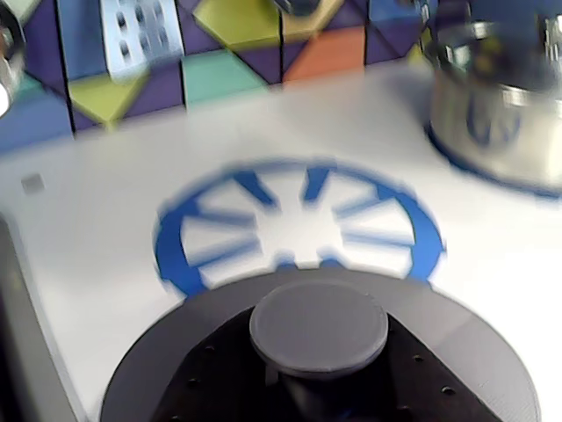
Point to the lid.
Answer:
[457,344]

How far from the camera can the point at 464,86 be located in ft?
0.737
